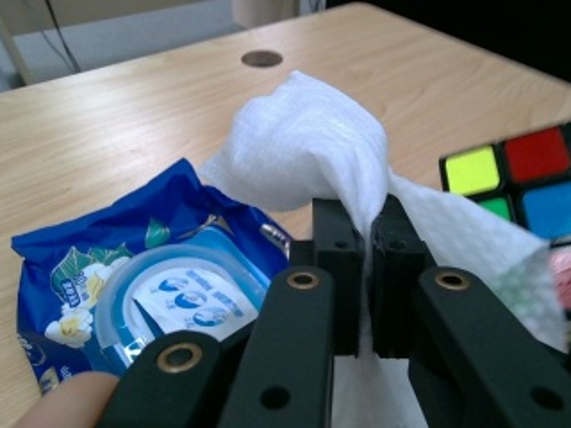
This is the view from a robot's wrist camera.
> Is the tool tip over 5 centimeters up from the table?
yes
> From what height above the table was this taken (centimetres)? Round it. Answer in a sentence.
The camera is 20 centimeters above the table.
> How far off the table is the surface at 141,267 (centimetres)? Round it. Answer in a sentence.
Measured up from the table, the surface at 141,267 is at 4 centimeters.
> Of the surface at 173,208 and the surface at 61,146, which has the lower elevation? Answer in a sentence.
Of the surface at 173,208 and the surface at 61,146, the surface at 61,146 is lower.
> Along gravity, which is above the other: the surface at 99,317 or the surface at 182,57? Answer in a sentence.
Of the surface at 99,317 and the surface at 182,57, the surface at 99,317 is higher.
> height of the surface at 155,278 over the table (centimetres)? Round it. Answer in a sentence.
Relative to the table, the height of the surface at 155,278 is 4 centimeters.
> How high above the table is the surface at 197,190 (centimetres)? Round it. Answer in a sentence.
The surface at 197,190 is 4 centimeters above the table.
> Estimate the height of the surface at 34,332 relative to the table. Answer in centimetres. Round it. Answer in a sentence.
The surface at 34,332 is 3 centimeters above the table.
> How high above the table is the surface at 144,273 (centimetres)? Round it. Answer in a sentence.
Measured up from the table, the surface at 144,273 is at 4 centimeters.
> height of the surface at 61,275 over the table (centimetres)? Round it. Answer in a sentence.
The surface at 61,275 is 3 centimeters above the table.
